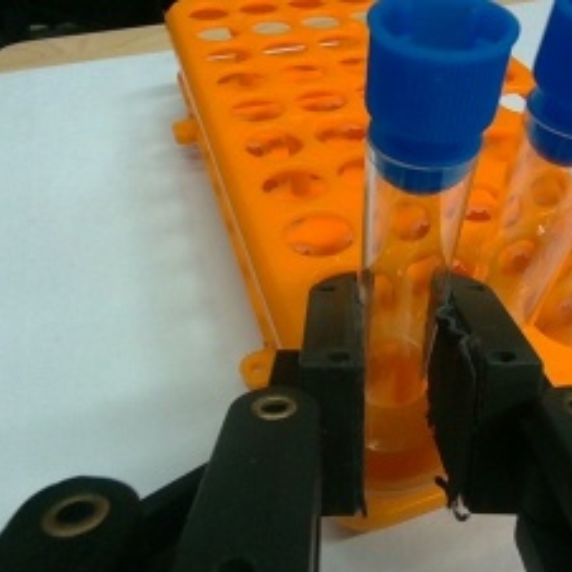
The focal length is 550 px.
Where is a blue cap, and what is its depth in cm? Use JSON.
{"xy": [429, 92], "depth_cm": 5.0}
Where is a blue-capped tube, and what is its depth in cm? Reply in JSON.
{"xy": [456, 56], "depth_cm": 4.8}
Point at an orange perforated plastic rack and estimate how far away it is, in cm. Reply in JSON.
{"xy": [272, 56], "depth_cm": 21.4}
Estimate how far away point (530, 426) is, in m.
0.073
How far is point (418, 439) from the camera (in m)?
0.091
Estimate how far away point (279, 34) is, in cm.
22.8
